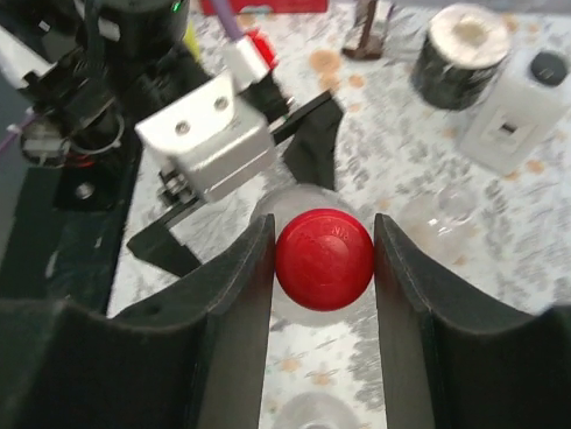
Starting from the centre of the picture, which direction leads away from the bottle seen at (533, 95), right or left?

left

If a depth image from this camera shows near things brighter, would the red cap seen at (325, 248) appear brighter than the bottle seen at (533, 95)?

yes

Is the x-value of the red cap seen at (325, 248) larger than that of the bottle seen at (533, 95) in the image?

no

